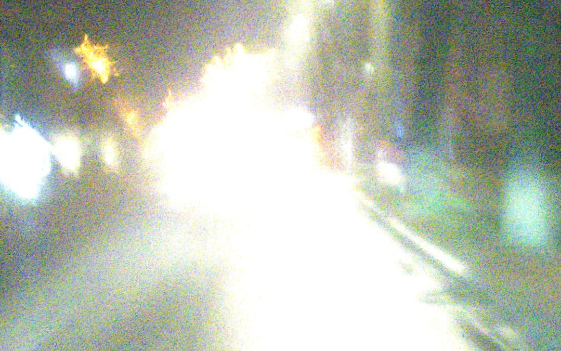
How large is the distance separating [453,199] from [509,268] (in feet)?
37.5

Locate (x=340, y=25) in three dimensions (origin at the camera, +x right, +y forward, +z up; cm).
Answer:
(221, 6520, 546)

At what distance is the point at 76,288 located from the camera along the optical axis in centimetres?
1599

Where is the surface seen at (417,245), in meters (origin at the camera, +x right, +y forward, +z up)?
(1.65, 21.49, -0.84)

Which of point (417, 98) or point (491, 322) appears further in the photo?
point (417, 98)

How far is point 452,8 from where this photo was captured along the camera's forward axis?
93.8 feet

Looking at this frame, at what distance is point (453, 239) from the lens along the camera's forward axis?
70.3 ft

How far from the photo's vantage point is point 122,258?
64.5 feet

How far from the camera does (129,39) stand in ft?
230

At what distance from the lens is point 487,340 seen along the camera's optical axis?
1269 cm

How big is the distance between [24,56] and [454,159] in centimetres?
1472

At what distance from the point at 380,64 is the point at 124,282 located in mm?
24090

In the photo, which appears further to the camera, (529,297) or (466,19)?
(466,19)

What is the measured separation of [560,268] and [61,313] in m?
4.76

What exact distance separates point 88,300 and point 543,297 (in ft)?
12.4

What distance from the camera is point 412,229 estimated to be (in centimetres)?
2487

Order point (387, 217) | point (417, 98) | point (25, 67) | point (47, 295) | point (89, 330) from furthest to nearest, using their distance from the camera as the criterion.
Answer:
point (25, 67)
point (417, 98)
point (387, 217)
point (47, 295)
point (89, 330)

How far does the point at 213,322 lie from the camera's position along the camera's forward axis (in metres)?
13.2

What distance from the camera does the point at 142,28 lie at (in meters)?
69.8

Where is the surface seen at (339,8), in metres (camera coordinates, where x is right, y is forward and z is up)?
(2.18, 65.35, 6.10)

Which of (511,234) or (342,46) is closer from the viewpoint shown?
(511,234)

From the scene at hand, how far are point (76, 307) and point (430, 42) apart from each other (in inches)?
587

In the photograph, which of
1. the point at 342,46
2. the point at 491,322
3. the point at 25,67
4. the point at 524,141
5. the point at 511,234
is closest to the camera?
the point at 491,322
